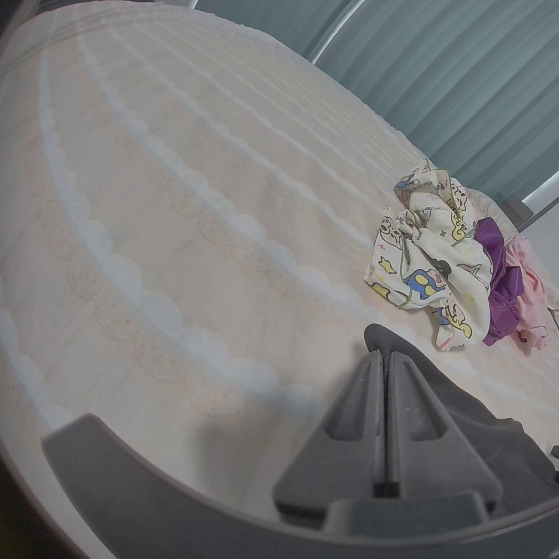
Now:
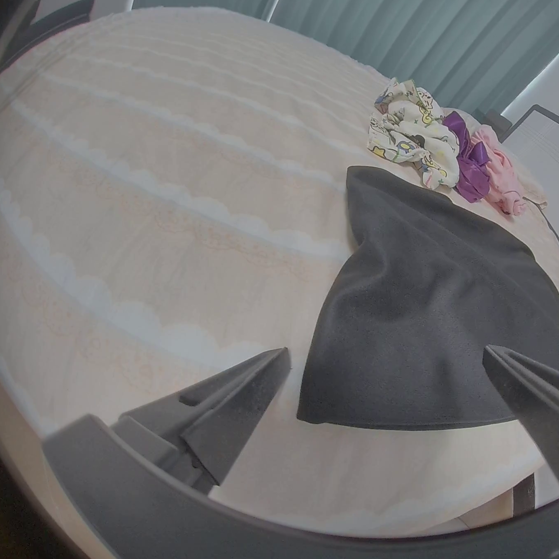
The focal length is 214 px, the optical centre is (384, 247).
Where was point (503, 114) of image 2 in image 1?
[524, 201]
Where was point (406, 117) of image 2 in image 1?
[431, 224]
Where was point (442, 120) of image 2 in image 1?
[475, 231]
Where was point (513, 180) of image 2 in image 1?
[542, 310]
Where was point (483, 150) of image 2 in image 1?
[518, 277]
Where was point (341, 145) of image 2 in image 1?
[320, 282]
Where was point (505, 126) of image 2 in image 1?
[525, 215]
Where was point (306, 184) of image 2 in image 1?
[220, 402]
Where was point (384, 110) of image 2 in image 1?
[405, 200]
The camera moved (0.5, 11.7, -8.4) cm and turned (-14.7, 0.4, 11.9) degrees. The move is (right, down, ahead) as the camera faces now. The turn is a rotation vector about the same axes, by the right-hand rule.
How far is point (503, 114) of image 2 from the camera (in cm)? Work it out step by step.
Match in image 1: (524, 201)
Lens distortion: too large to triangulate
Depth ≈ 134.4 cm
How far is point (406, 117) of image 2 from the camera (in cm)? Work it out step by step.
Match in image 1: (431, 224)
Lens distortion: too large to triangulate
Depth ≈ 33.2 cm
